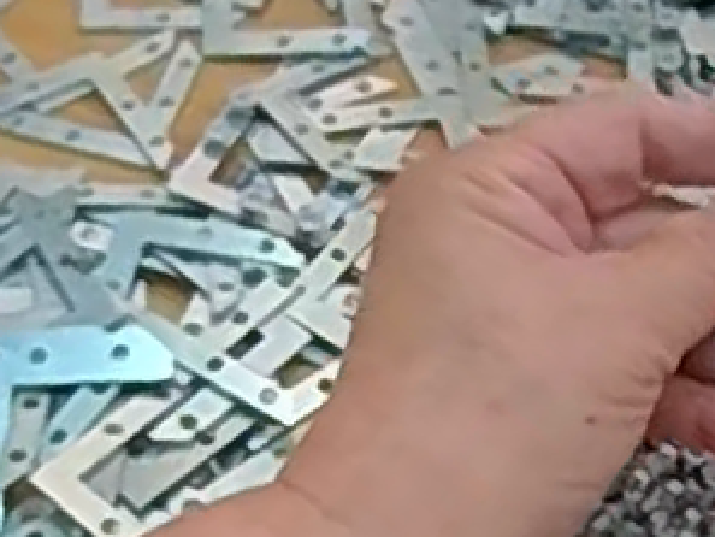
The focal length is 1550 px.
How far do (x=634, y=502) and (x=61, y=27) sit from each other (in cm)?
19.9

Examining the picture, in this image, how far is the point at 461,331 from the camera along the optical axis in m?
0.247

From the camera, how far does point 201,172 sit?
378 millimetres

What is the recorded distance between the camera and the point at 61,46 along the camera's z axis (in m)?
0.412

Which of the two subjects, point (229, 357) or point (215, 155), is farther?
point (215, 155)

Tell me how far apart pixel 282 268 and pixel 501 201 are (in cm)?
10.1

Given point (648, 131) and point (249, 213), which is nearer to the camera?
point (648, 131)

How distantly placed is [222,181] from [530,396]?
153mm

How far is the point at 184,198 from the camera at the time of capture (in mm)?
371

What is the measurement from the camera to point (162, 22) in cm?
41.6

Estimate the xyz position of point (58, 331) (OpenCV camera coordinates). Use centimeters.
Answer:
(-6.4, 1.4, 34.1)

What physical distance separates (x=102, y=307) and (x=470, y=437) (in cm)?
13.1

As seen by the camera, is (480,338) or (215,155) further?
(215,155)

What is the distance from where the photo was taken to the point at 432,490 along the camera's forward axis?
238 mm

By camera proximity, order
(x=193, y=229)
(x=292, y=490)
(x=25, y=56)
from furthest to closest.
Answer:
(x=25, y=56)
(x=193, y=229)
(x=292, y=490)

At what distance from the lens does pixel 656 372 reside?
0.833 ft

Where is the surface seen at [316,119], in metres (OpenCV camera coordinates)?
(-0.010, -0.038, 0.395)

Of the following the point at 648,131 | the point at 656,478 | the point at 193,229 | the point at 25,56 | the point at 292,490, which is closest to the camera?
the point at 292,490

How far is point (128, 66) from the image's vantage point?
0.405 meters

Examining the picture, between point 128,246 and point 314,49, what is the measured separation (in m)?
0.083

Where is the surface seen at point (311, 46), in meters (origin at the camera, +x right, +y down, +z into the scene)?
(-0.012, -0.058, 0.410)

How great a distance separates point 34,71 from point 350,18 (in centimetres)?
8.3

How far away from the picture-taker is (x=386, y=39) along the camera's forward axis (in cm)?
41.6
